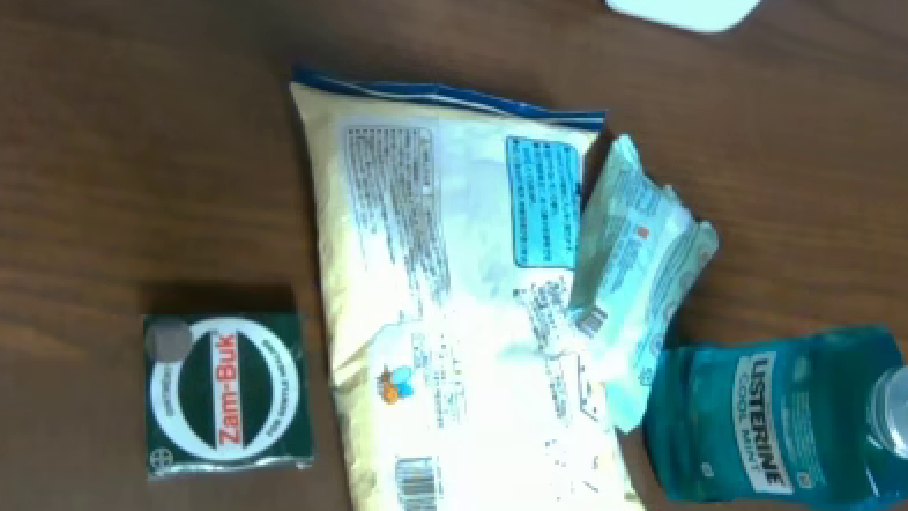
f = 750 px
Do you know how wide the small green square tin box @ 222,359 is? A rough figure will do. 6cm.
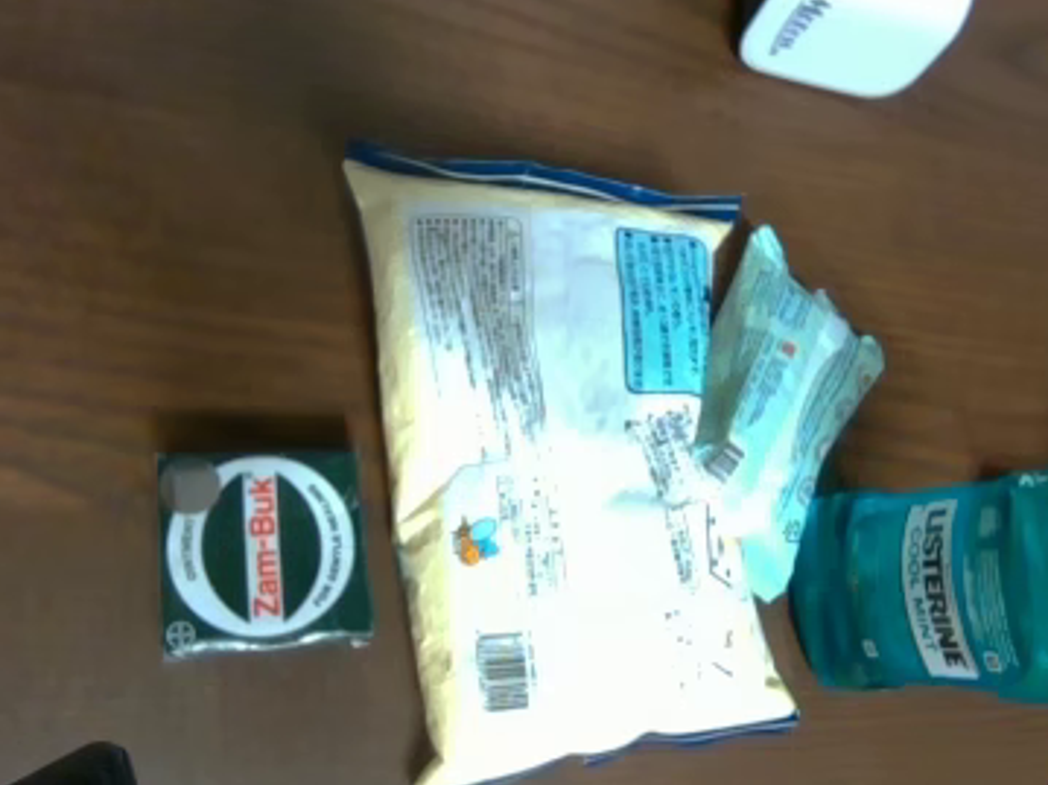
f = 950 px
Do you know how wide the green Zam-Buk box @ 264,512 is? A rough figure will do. 6cm.
